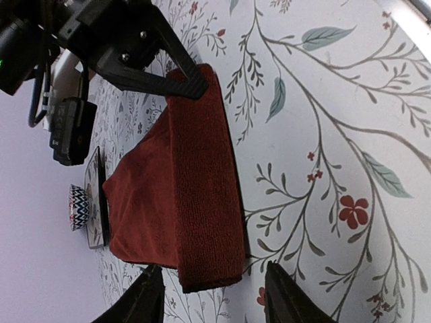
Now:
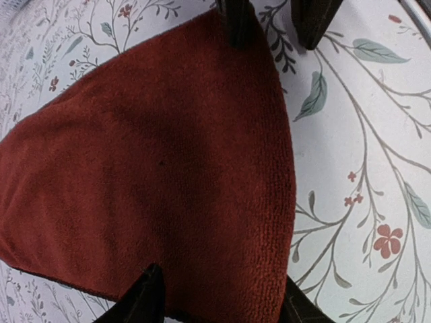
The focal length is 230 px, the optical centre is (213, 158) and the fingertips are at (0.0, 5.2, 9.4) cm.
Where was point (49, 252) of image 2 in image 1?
[148, 244]
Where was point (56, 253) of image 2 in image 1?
[152, 244]
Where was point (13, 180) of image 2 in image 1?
[124, 198]
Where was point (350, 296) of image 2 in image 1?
[325, 264]
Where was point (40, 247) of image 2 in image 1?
[142, 242]
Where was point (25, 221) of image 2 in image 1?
[133, 226]
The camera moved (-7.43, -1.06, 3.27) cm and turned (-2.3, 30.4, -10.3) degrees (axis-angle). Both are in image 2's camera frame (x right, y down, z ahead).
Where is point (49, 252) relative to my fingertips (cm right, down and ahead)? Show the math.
Match in image 1: (148, 244)
Lens distortion: too large to triangulate
Estimated depth ≈ 12.9 cm
Right of the camera ≈ -12.0 cm
Down from the camera ≈ 6.9 cm
Offset = (right, down, depth) − fingertips = (-12.0, 6.9, 12.9) − (0.0, 5.2, 9.4) = (-12.0, 1.7, 3.5) cm
Would closing now pinch that exact spot? no
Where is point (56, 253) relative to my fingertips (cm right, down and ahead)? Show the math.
Match in image 1: (152, 244)
Lens distortion: too large to triangulate
Estimated depth ≈ 12.5 cm
Right of the camera ≈ -10.9 cm
Down from the camera ≈ 6.6 cm
Offset = (right, down, depth) − fingertips = (-10.9, 6.6, 12.5) − (0.0, 5.2, 9.4) = (-10.9, 1.4, 3.1) cm
Would closing now pinch that exact spot? no
